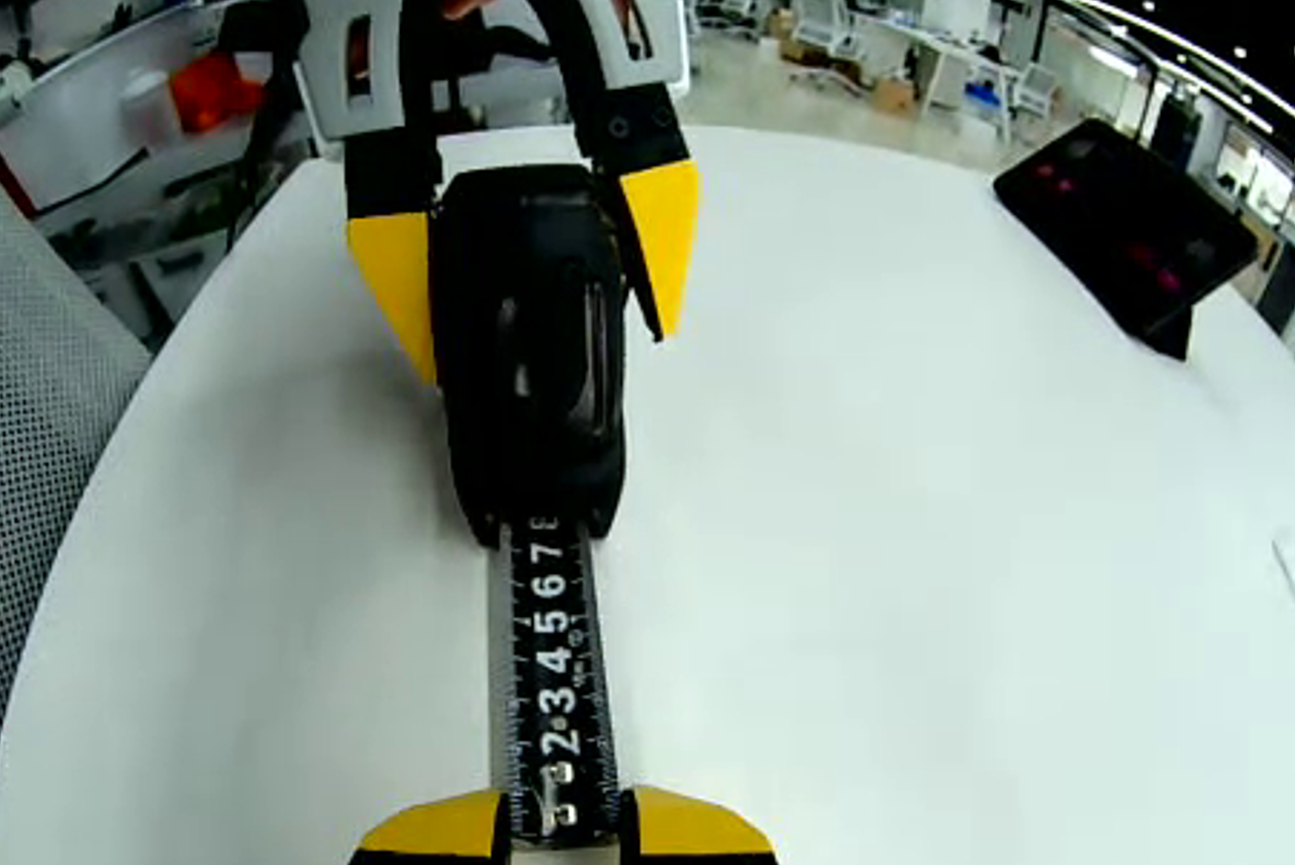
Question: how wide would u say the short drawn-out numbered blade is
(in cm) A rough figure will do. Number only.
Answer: 2

